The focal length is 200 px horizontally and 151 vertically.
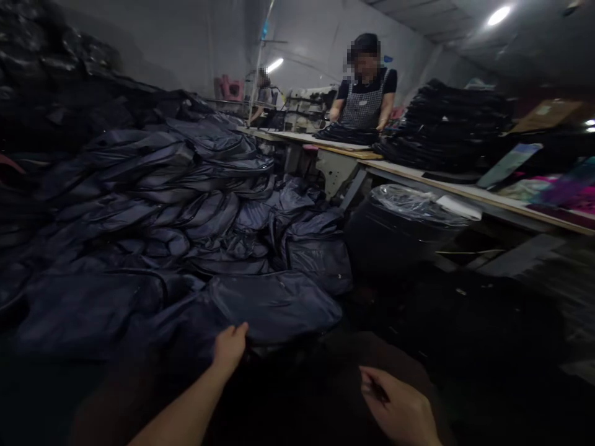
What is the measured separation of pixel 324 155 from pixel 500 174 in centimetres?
79.7

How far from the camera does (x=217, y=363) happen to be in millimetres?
356

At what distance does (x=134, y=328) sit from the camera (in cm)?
54.6

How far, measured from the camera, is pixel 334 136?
1309mm

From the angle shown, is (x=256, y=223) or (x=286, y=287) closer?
(x=286, y=287)

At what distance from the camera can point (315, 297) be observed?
0.78 metres

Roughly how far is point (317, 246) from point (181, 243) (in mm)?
709

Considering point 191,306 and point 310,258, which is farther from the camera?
point 310,258

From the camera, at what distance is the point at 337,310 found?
735 millimetres

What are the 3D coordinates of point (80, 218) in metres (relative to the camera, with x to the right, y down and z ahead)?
(-1.179, -0.034, 0.928)

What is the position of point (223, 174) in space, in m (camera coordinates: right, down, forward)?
(-0.407, -0.353, 1.039)

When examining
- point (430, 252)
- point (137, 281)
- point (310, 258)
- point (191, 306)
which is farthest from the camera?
point (310, 258)

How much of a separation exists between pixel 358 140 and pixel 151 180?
126.9cm

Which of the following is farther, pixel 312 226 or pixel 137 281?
pixel 312 226

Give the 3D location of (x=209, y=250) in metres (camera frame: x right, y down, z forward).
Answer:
(-0.447, 0.186, 0.949)

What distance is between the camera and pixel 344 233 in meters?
1.13

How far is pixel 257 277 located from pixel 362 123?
1.67 m

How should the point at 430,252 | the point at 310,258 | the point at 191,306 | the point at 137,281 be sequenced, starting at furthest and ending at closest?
the point at 310,258
the point at 430,252
the point at 137,281
the point at 191,306

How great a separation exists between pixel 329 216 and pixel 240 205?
1.740ft

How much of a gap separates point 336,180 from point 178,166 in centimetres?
90.8

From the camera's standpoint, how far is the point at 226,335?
1.326 ft

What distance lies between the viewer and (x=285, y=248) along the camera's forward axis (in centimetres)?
103.0

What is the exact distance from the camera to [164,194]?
3.060ft
